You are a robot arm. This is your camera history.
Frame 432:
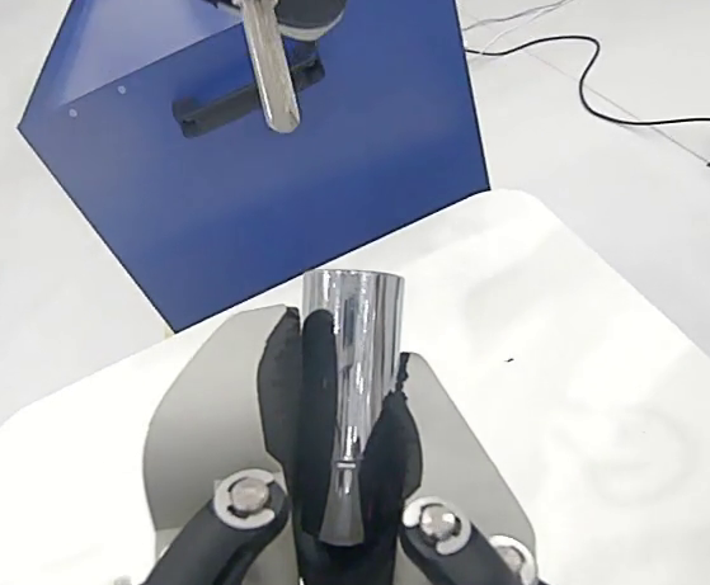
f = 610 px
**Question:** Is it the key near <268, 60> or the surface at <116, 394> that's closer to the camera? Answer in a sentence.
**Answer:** The key near <268, 60> is closer.

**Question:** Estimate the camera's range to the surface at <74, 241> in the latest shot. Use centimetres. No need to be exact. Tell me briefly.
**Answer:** 220 centimetres, roughly.

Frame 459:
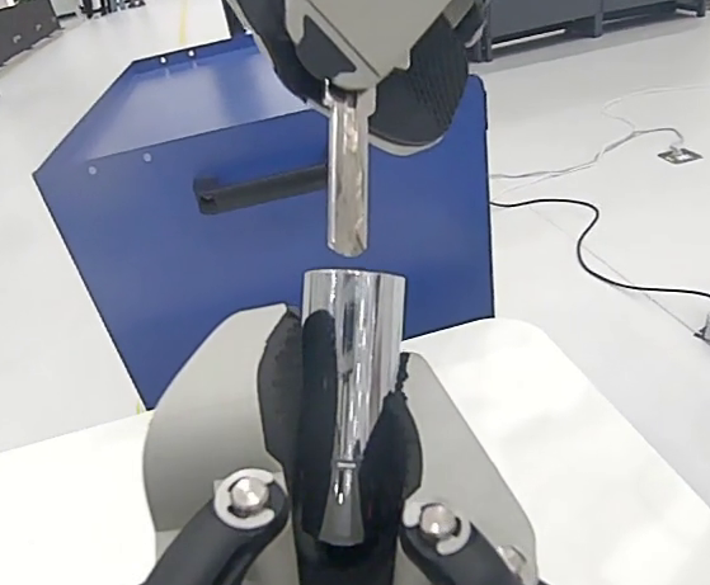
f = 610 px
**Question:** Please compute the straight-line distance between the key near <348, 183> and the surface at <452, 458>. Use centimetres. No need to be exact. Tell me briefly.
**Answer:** Close to 5 centimetres.

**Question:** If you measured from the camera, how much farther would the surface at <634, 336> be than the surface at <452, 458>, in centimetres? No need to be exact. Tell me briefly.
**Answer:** 145 centimetres.

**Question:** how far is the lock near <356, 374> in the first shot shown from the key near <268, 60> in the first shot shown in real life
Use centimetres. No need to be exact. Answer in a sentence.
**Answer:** I get 7 centimetres.

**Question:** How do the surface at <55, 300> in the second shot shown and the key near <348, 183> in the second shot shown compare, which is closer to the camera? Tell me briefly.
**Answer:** Closer: the key near <348, 183> in the second shot shown

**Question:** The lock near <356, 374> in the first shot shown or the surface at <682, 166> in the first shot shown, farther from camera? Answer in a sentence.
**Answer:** The surface at <682, 166> in the first shot shown sits farther back.

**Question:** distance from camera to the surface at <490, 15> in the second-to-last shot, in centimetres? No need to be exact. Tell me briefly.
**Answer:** Close to 253 centimetres.

